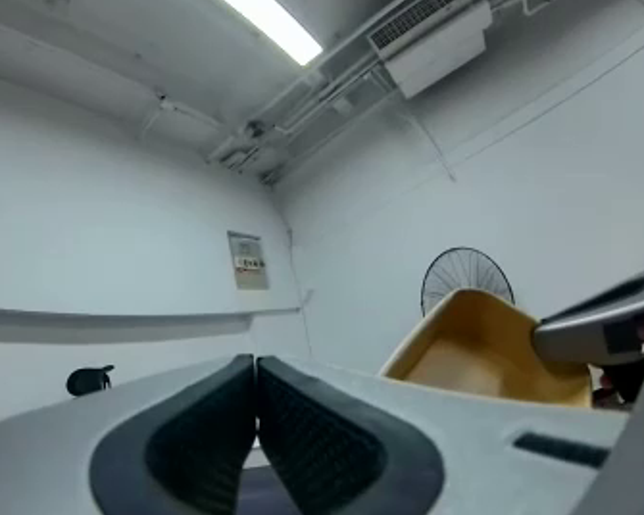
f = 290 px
<question>Pixel 504,100 vs pixel 322,137: is the first one nearer the camera? Return a boolean.</question>
<answer>true</answer>
<question>Find the depth of pixel 414,239.</question>
<answer>roughly 272 centimeters</answer>
<question>If I'm looking through this camera, how far away is pixel 233,171?</question>
<answer>roughly 304 centimeters</answer>
<question>Find the depth of pixel 37,356.</question>
<answer>roughly 110 centimeters</answer>
